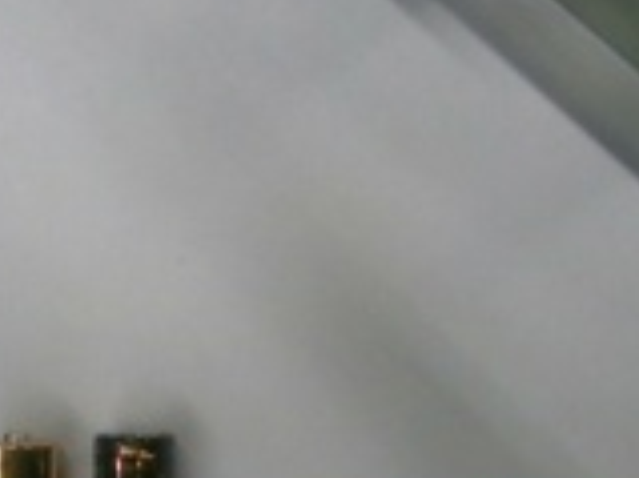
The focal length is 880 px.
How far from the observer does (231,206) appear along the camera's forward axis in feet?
0.53

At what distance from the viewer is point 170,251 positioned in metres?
0.16

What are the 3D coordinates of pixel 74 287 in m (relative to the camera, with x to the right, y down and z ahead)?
(-0.046, 0.009, 0.158)

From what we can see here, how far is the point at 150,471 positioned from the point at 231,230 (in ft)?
0.15

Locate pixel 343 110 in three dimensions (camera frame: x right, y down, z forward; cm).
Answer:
(0.4, -2.3, 16.2)

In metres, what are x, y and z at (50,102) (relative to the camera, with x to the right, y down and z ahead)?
(-0.051, -0.026, 0.163)

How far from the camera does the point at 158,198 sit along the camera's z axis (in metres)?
0.16

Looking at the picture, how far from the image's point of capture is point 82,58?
164 millimetres

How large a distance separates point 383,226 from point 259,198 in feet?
0.07

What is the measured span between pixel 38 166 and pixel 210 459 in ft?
0.21

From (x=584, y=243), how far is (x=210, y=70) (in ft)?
0.24

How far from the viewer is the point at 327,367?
15.6cm

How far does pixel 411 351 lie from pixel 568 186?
0.04m

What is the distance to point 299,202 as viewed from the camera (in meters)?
0.16

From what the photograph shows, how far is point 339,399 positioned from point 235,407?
19 mm

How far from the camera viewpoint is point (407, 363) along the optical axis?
0.512 ft

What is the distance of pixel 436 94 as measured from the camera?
0.535ft

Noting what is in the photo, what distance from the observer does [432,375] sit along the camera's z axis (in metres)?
0.16
